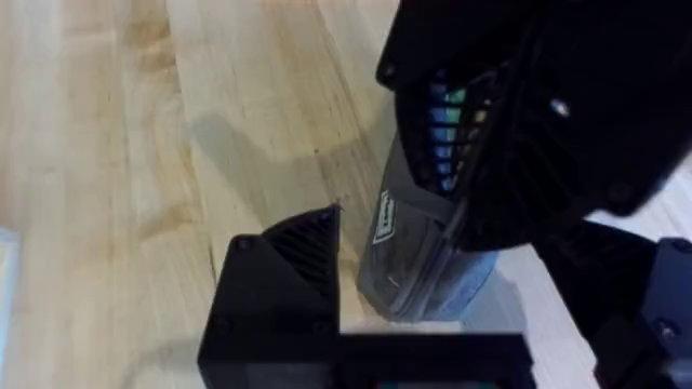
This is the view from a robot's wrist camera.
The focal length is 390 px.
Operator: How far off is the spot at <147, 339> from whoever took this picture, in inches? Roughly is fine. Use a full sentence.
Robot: By my estimate, the spot at <147, 339> is 10 inches from the camera.
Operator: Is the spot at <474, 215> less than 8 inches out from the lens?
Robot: yes
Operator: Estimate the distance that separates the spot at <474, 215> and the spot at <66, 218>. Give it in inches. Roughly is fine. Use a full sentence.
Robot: The vector from the spot at <474, 215> to the spot at <66, 218> has a length of 11 inches.
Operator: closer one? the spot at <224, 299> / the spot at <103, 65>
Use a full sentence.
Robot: Of the spot at <224, 299> and the spot at <103, 65>, the camera is closer to the spot at <224, 299>.
